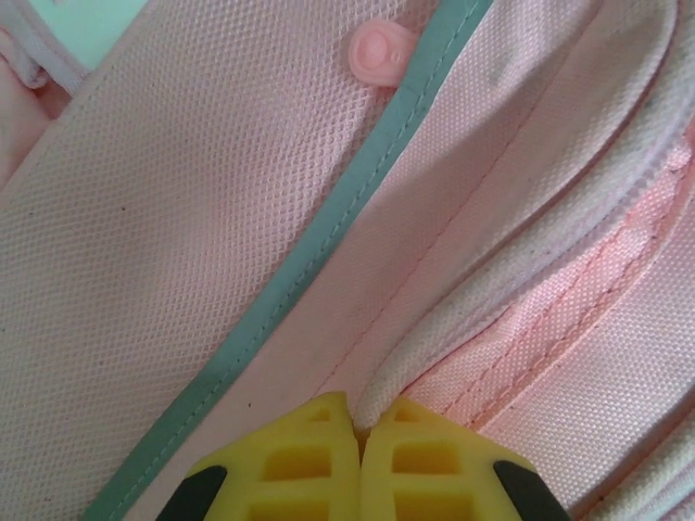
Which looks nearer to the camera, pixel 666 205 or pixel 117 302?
pixel 666 205

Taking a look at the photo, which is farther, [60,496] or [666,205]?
[60,496]

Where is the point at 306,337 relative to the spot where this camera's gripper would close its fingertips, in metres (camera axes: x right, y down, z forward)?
(-0.013, -0.016, 0.010)

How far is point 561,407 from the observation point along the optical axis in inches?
3.52

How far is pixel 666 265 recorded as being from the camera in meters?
0.085

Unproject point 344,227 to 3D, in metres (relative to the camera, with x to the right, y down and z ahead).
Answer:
(-0.002, -0.008, 0.099)

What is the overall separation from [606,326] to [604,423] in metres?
0.021

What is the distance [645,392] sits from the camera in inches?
3.37

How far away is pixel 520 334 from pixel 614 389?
0.073 ft

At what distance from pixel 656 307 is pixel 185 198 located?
10.8cm

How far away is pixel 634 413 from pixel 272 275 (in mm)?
84

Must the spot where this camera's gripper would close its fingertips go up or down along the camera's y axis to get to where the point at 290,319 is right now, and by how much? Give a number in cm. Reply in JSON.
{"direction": "up", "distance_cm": 2.0}

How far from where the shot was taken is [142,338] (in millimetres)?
105

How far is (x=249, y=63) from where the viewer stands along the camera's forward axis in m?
0.099

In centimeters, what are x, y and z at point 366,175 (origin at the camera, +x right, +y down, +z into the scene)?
(0.3, -2.0, 9.7)

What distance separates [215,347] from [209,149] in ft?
0.161

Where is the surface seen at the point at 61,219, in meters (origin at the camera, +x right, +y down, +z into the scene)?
(-0.072, -0.010, 0.105)

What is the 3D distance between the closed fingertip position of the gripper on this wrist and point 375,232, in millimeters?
41

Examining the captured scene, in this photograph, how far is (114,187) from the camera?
104 mm

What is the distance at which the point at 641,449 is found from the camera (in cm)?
8.7

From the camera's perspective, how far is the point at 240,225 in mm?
102

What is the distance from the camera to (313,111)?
0.097 meters

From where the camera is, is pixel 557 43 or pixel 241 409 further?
pixel 241 409

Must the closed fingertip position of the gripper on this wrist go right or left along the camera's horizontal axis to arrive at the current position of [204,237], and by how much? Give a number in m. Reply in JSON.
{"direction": "left", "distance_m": 0.038}

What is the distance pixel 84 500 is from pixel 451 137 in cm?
12.8
